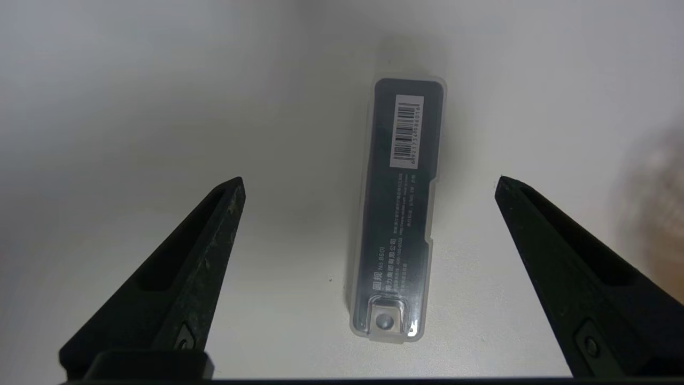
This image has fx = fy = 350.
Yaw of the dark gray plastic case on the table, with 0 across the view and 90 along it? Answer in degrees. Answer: 85°
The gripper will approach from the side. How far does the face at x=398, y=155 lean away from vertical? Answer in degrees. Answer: 88°
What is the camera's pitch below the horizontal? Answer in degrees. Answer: 86°
